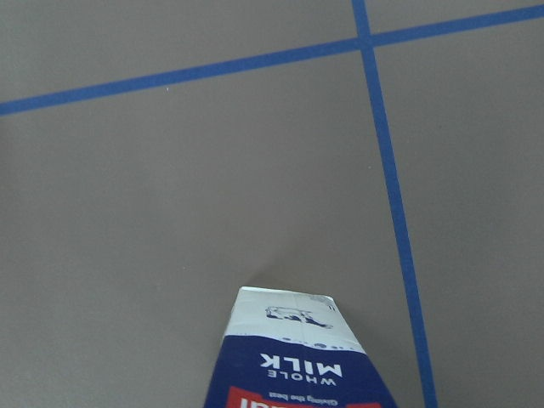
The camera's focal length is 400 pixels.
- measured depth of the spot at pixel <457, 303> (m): 0.315
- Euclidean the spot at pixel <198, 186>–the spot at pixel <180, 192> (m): 0.015
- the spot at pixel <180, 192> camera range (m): 0.313
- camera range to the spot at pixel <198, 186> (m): 0.313
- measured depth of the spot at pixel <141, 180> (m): 0.312
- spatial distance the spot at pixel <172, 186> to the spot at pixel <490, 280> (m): 0.263
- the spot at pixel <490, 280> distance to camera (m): 0.315
